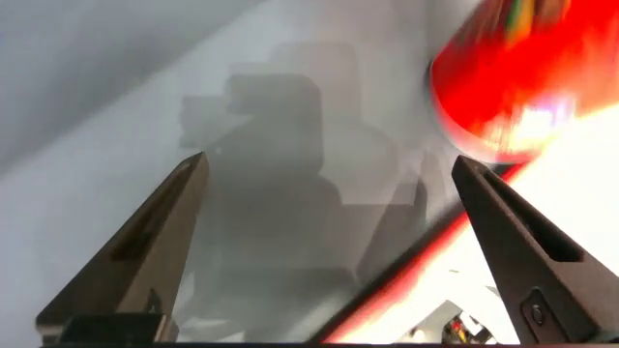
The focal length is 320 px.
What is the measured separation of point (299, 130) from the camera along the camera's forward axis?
154 mm

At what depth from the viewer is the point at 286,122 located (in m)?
0.15

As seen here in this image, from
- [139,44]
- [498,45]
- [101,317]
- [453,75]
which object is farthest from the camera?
[139,44]

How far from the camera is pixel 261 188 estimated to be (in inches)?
5.83

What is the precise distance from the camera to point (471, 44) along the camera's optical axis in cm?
12.3

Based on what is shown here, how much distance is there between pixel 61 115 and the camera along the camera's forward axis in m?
0.16

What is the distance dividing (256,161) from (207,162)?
0.03m

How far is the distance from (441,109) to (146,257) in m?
0.14

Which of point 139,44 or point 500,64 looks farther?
point 139,44

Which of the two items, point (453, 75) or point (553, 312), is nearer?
point (553, 312)

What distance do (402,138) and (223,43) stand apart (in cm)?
10.3

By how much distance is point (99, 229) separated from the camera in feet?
0.47

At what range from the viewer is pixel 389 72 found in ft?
0.53

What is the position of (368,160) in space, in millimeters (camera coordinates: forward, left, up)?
(151, -29, 10)

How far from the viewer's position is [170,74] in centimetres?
16.0

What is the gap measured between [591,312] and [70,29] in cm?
23.4

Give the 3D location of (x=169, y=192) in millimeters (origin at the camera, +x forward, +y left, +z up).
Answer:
(104, 45, -4)
